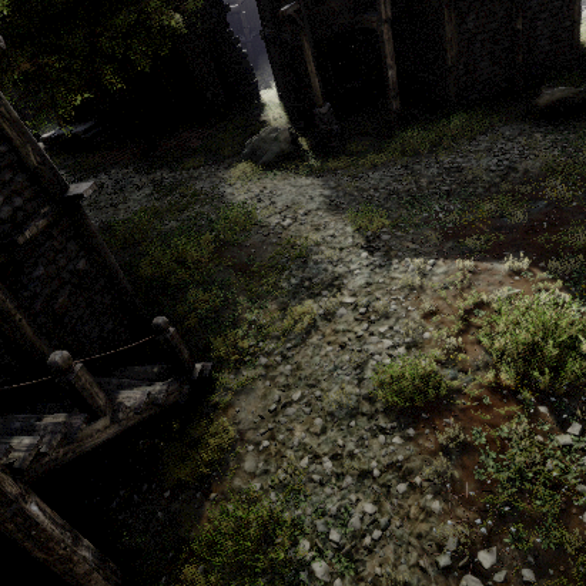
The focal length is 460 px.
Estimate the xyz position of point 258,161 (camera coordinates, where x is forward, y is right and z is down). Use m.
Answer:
(16.65, -1.23, -4.92)

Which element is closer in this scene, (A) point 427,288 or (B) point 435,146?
(A) point 427,288

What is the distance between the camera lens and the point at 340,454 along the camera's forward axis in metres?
7.35

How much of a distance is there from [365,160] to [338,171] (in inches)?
43.3

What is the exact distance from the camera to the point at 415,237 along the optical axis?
11283 millimetres

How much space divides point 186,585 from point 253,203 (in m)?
10.3

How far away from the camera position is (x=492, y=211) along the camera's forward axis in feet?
37.0

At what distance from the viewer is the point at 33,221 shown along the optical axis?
325 inches

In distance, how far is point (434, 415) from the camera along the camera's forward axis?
7402mm

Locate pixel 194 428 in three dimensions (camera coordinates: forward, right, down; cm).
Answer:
(838, -173, 237)

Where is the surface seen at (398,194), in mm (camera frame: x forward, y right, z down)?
(13306, 3172, -2963)

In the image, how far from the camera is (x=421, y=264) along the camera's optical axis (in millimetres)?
10389

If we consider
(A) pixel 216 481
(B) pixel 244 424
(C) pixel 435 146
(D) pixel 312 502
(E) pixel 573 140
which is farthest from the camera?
(C) pixel 435 146

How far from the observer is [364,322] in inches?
372

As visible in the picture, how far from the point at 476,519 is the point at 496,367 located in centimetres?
256

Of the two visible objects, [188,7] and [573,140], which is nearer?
[573,140]

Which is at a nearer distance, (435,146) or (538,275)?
(538,275)

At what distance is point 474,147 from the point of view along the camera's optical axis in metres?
14.2

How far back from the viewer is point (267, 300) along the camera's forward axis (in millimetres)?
10853

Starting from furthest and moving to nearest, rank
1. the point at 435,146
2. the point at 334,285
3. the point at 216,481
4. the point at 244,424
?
1. the point at 435,146
2. the point at 334,285
3. the point at 244,424
4. the point at 216,481

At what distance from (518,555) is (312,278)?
22.3 feet

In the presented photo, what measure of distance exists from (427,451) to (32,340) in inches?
264

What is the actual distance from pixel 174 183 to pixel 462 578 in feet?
50.4
